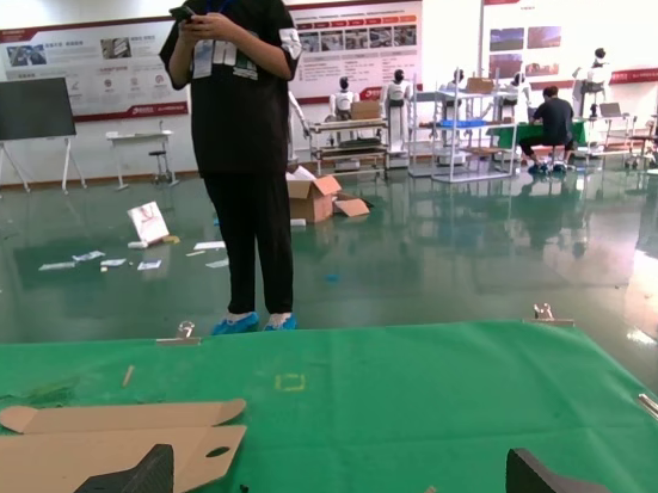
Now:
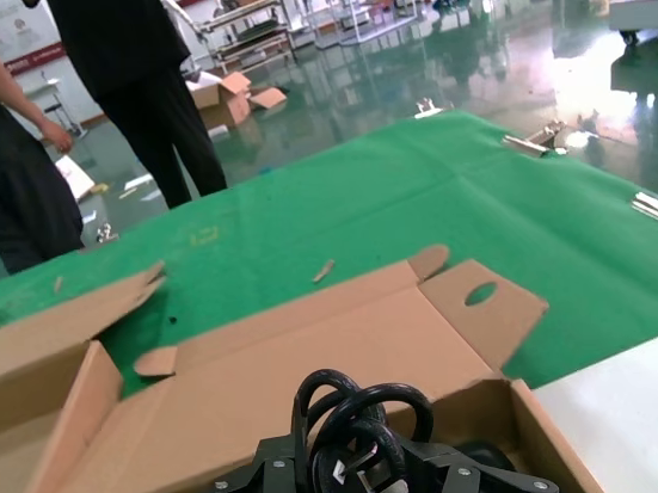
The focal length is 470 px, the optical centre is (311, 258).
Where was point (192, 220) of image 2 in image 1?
[279, 355]
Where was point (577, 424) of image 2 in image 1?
out of view
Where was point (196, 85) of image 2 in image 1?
[291, 176]
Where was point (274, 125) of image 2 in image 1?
[348, 232]
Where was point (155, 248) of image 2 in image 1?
[236, 376]
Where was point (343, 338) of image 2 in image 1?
out of view
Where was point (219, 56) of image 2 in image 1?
[318, 155]
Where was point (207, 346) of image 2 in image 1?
out of view
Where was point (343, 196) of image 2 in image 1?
[448, 396]
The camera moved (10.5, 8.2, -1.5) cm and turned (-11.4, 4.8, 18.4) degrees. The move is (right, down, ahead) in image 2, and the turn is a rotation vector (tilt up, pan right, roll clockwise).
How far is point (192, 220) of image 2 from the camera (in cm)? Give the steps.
In image 1: (279, 355)
Lens distortion: small
With the camera's turn undone = (279, 355) rotated by (11.4, -4.8, -18.4) degrees = (258, 273)
Parallax in x = 258 − 192 = 66 px
Pixels from centre = 258 − 311 = -53 px
Depth = (focal length × move right − pixels from centre × move ahead) ÷ parallax = (470 × 10.5 − (-53) × (-1.5)) ÷ 66 = (4935 − 79.5) ÷ 66 = 4855.5 ÷ 66 = 73.6 cm
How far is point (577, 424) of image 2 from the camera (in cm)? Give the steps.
In image 1: out of view, so can't triangulate
Depth ≈ 25.9 cm
